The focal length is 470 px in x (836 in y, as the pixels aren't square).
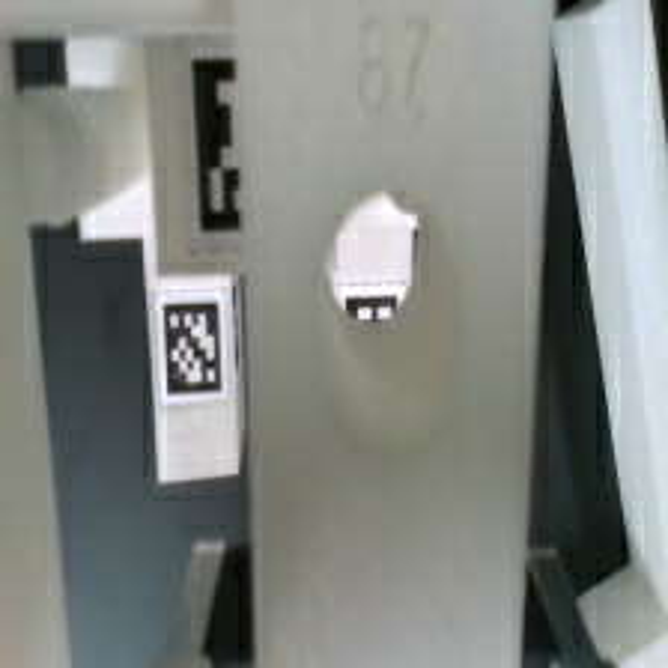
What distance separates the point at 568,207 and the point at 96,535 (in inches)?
9.07

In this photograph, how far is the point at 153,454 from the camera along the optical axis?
21.6cm

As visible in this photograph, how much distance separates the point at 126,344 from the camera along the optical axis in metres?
0.208

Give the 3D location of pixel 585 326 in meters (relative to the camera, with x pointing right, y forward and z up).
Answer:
(0.113, 0.217, 0.001)

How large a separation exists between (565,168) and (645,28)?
0.042 m

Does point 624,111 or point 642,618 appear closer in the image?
point 624,111

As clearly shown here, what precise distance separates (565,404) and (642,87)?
8.5 cm

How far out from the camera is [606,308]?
0.206m

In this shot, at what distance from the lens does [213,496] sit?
221 mm

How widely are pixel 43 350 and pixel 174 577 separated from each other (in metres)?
0.082

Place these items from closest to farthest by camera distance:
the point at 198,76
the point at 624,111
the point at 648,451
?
the point at 198,76 → the point at 624,111 → the point at 648,451

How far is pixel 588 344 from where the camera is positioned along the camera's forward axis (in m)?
0.218

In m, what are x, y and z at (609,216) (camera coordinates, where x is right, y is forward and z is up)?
(0.109, 0.191, 0.026)

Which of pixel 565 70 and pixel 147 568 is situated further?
pixel 147 568

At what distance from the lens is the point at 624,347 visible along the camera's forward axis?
0.660ft

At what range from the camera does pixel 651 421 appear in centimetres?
19.9

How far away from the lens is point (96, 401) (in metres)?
0.211

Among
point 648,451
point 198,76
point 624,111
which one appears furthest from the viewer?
point 648,451

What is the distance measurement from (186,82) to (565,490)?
8.02 inches

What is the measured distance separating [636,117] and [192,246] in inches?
6.50

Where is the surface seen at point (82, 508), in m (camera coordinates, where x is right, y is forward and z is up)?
(-0.119, 0.219, -0.047)

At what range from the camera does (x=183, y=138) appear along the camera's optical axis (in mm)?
103

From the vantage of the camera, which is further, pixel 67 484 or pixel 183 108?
pixel 67 484
